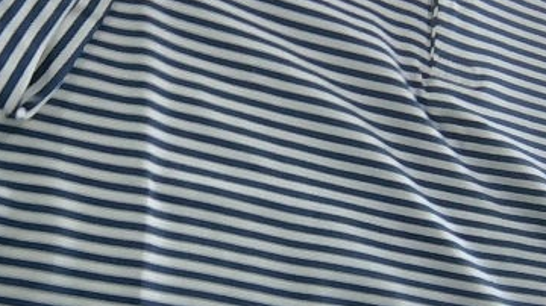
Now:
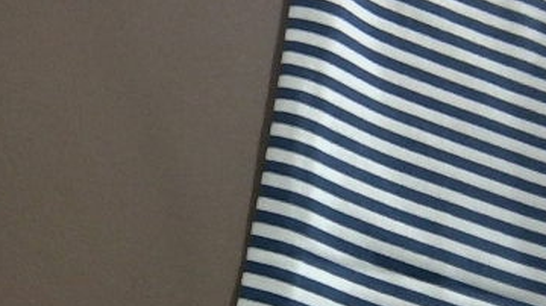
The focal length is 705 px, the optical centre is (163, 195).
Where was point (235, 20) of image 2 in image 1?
out of view
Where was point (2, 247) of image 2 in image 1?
out of view
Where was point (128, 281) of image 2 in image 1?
out of view
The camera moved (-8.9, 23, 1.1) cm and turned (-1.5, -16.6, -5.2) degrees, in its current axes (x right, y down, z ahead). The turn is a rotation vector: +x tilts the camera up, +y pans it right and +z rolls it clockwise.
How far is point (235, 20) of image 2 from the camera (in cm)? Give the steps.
Same point in image 1: out of view, so can't triangulate
Depth by eye ≈ 18.0 cm
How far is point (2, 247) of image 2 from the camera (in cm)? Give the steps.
Same point in image 1: out of view, so can't triangulate
Depth by eye ≈ 16.6 cm
